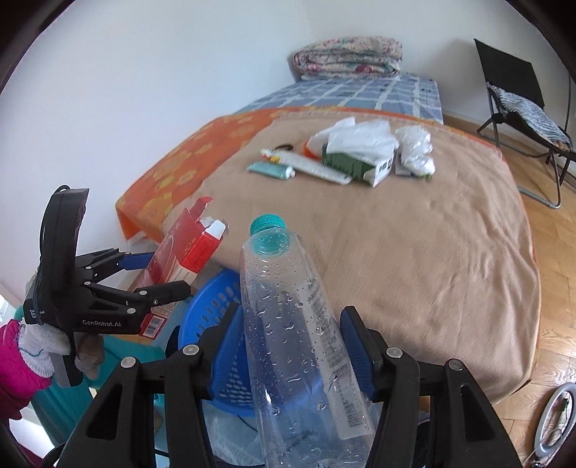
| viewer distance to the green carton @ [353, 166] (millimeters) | 318 |
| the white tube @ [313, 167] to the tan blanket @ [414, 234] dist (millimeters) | 202 |
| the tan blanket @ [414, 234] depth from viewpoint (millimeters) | 258 |
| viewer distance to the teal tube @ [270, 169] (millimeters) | 400 |
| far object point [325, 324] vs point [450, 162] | point [450, 162] |
